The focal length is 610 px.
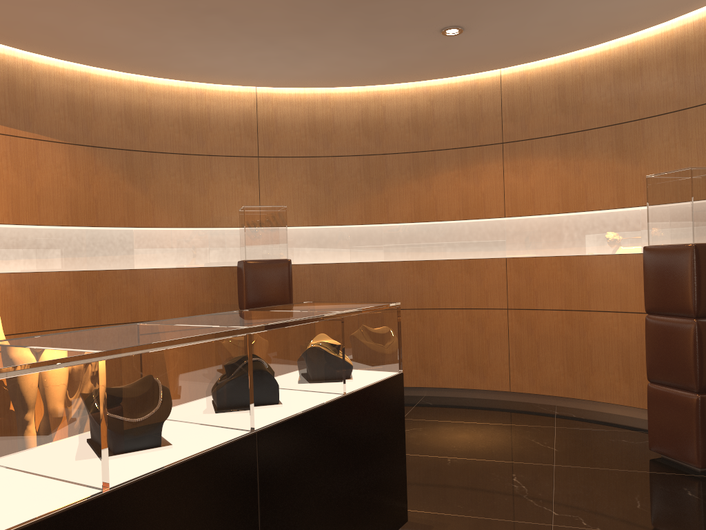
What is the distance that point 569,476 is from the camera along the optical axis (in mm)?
4010

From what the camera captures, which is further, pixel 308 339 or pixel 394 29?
pixel 394 29

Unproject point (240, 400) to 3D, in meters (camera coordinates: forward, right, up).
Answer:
(2.11, -0.39, -0.47)

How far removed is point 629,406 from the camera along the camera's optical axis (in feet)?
17.7

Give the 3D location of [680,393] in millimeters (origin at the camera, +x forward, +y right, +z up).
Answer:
(4101, 2194, -858)

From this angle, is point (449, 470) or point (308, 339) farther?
point (449, 470)

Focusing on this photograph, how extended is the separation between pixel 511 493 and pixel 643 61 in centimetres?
378

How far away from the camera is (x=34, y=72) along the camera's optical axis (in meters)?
5.31

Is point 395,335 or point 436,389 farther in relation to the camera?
point 436,389

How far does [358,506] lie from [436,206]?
4099 millimetres

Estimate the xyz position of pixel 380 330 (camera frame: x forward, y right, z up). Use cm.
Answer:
(306, 14, -33)

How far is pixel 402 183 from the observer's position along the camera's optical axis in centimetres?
652

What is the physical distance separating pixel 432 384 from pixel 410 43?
3403 millimetres

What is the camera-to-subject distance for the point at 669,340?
4.15 metres

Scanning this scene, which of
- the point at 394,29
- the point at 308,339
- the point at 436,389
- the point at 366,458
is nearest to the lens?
the point at 308,339

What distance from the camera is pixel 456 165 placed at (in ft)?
20.8

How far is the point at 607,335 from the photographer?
5.53 meters

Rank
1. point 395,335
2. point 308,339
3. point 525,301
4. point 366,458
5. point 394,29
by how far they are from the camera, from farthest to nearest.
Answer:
point 525,301, point 394,29, point 395,335, point 366,458, point 308,339

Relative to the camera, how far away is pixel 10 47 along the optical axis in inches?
203

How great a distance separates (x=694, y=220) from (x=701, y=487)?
1676mm

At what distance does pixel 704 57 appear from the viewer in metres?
4.77

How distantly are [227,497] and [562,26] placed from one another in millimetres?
4527

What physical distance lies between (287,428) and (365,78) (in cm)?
462
